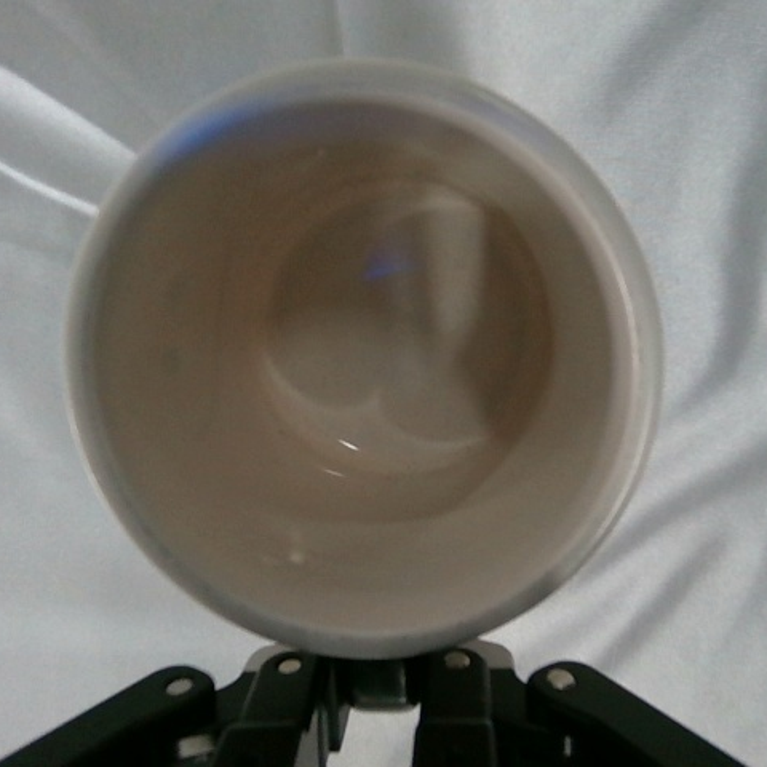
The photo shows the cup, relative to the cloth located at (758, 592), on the left.
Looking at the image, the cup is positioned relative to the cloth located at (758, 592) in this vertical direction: up.
